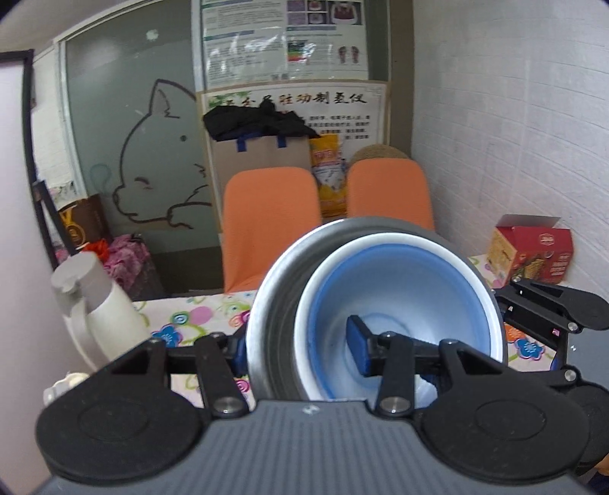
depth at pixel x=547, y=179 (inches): 23.4
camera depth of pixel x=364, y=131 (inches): 53.4
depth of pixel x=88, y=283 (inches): 10.8
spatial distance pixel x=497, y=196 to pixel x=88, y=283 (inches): 44.1
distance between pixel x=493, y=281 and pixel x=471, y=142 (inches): 24.0
